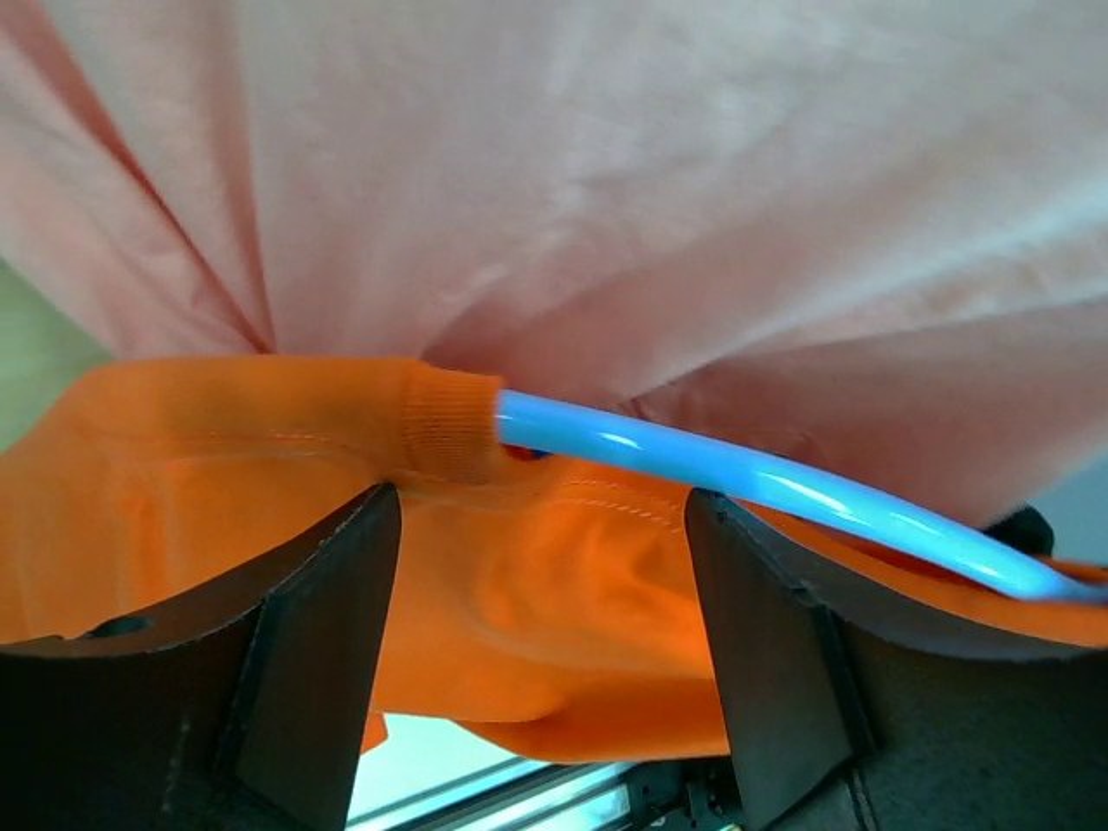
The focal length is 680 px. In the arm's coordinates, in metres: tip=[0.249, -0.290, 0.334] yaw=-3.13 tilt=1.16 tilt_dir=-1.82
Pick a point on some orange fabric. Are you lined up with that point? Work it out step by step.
Orange fabric: at (520, 572)
Going straight down, the gripper lands at: (477, 519)
Gap right in the picture ≈ 0.021 m
Gap up in the picture ≈ -0.014 m
Picture right, in the arm's axes = (cos(yaw), sin(yaw)) = (cos(-3.13), sin(-3.13)) = (-1.000, -0.012)
Picture up, in the arm's axes = (-sin(yaw), cos(yaw)) = (0.012, -1.000)
Move = gap right * picture right + gap up * picture up = 0.021 * (-1.000, -0.012) + (-0.014) * (0.012, -1.000) = (-0.021, 0.014) m
Target = tip + move = (0.249, -0.290) + (-0.021, 0.014) = (0.228, -0.276) m
Distance to move = sqrt((-0.021)^2 + 0.014^2) = 0.025 m
Lined up (within 0.02 m)? 0.025 >= 0.02, so no
